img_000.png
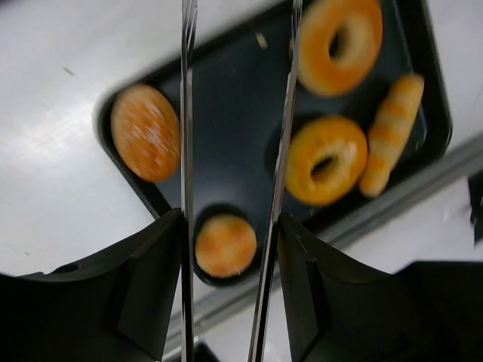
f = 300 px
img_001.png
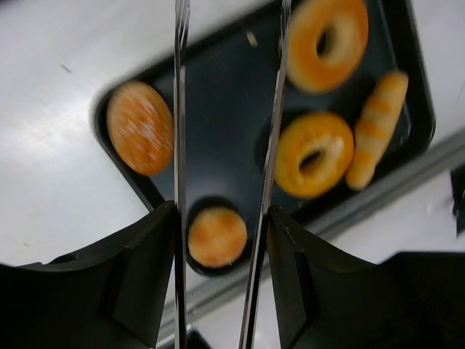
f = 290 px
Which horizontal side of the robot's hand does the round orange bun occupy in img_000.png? Right
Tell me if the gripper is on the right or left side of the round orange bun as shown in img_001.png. Left
